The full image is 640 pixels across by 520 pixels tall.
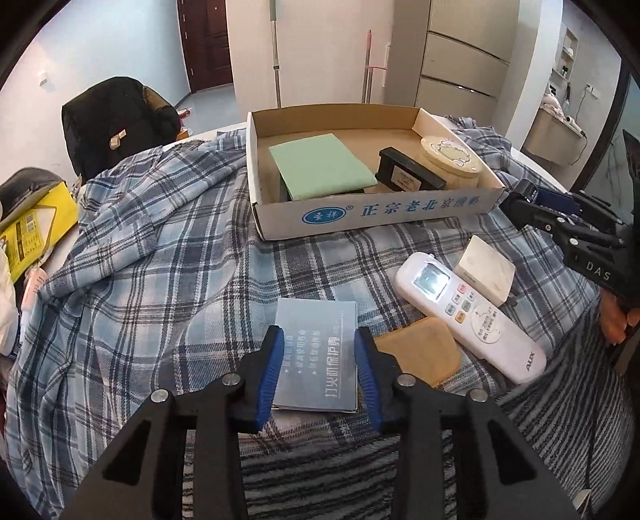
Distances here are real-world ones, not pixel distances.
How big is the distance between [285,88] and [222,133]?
1.263 m

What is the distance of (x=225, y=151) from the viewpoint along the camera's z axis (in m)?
0.260

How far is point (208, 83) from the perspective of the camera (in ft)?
9.207

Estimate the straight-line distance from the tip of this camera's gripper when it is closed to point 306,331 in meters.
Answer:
0.008

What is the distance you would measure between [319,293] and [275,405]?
8.2cm

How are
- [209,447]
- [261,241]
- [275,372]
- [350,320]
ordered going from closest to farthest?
[209,447] < [275,372] < [350,320] < [261,241]

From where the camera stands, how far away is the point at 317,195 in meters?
0.177

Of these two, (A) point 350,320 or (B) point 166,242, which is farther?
(B) point 166,242

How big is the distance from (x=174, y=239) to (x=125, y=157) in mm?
1181

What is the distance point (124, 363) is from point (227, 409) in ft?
0.437

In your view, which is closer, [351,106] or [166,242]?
[166,242]

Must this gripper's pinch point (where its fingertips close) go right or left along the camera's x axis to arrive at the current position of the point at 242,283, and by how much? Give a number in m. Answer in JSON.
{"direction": "left", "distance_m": 0.050}

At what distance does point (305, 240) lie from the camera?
191 mm

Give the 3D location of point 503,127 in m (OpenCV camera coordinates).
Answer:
(1.222, -0.949, 1.076)

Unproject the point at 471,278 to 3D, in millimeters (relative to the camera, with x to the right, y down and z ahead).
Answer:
(111, 6, 156)

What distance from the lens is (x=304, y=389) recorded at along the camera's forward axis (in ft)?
0.376

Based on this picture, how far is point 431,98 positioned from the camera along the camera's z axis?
0.902 meters

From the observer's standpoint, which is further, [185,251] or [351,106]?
[351,106]

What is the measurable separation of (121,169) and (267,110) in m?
0.237

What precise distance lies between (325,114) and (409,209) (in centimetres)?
18.5

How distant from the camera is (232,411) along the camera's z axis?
63 mm

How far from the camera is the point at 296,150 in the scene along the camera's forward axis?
21.7cm

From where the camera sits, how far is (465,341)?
0.135 meters

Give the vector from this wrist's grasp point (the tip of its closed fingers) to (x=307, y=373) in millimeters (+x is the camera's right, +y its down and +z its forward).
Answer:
(-6, 19, -11)

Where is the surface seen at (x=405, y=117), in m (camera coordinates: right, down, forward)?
(0.123, -0.220, 0.290)

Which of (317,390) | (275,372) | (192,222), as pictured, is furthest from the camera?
(192,222)

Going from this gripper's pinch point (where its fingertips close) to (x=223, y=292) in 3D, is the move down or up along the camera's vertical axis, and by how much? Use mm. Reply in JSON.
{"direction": "up", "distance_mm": 20}
